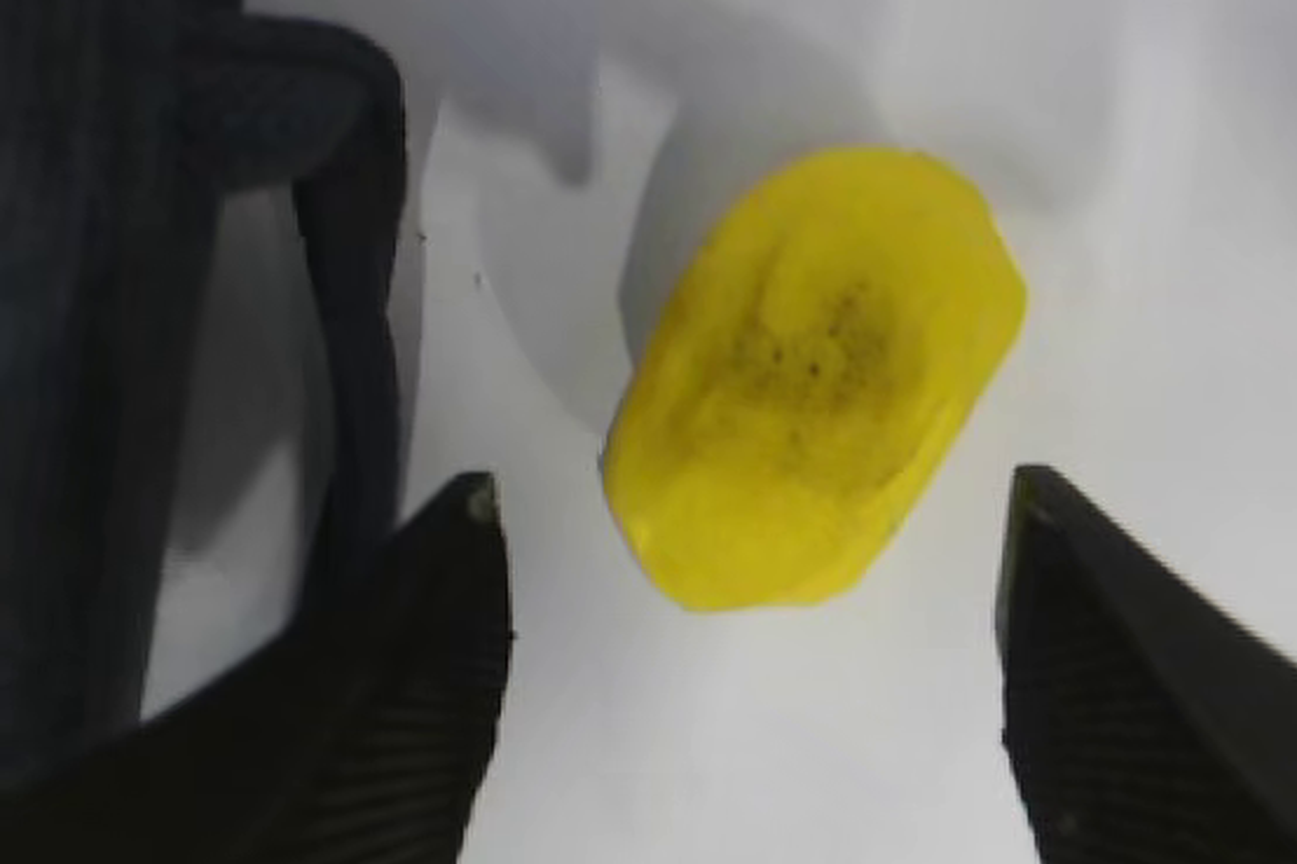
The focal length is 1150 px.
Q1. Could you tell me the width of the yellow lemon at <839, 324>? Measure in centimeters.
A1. approx. 4.0 cm

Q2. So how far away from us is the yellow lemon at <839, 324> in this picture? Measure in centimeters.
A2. approx. 13.9 cm

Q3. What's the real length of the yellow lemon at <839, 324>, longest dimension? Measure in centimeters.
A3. approx. 6.7 cm

